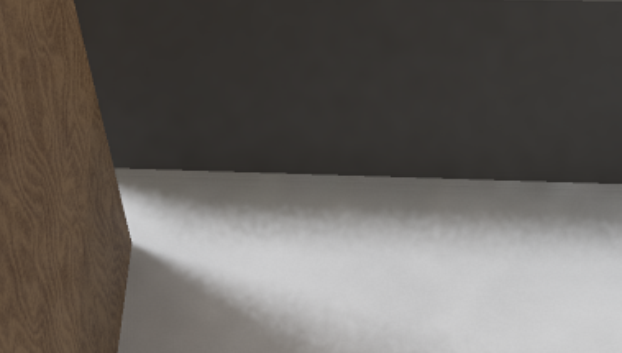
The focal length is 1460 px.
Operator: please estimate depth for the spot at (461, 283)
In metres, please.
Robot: 0.463
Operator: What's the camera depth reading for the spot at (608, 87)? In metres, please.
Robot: 0.463
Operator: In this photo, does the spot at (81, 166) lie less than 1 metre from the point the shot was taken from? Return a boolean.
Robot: True
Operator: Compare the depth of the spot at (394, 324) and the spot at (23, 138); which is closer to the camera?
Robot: spot at (23, 138)
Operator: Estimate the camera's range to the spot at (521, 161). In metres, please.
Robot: 0.489
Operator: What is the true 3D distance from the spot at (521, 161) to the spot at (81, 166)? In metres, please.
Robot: 0.151
